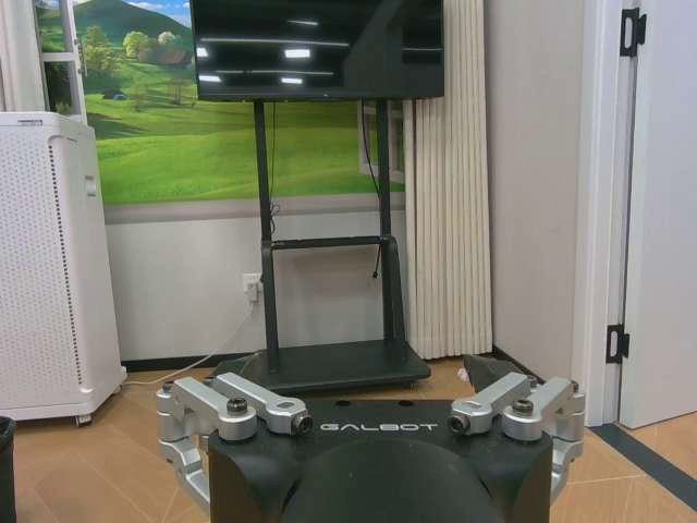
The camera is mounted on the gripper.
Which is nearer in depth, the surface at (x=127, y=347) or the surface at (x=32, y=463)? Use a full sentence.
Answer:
Weighing the surface at (x=127, y=347) against the surface at (x=32, y=463) for camera distance, the nearer is the surface at (x=32, y=463).
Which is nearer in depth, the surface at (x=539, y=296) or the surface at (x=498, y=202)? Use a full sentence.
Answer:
Weighing the surface at (x=539, y=296) against the surface at (x=498, y=202) for camera distance, the nearer is the surface at (x=539, y=296).
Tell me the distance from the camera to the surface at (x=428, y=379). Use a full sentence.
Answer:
The distance from the camera to the surface at (x=428, y=379) is 5.8 feet.
